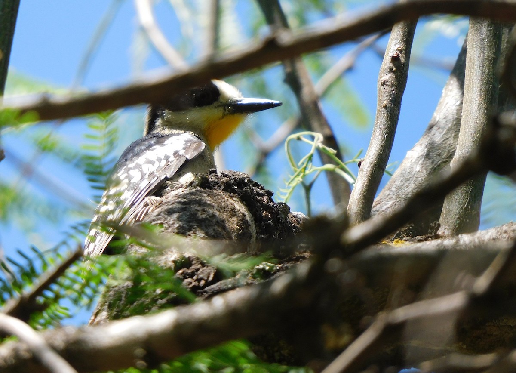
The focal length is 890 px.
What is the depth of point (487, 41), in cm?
59.8
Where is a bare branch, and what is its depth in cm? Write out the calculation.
Position in the image: (473, 123)
Edges: (456, 233), (488, 21)
Span in the image = √((488 - 456)² + (233 - 21)²) = 214 px
True span ≈ 14.3 cm
Depth = focal length × true span / span in the image = 890 × 14.3 / 214 = 59.5 cm
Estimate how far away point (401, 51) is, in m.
0.624
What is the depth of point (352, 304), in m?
0.478
